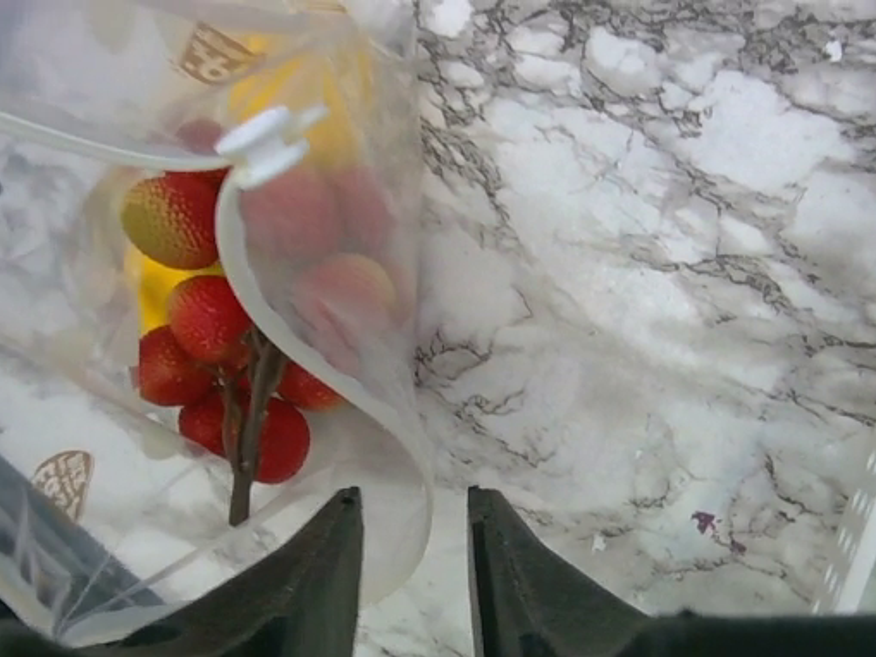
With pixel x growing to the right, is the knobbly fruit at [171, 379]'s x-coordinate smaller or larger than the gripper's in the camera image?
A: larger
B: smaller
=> B
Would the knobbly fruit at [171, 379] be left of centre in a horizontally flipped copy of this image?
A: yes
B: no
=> B
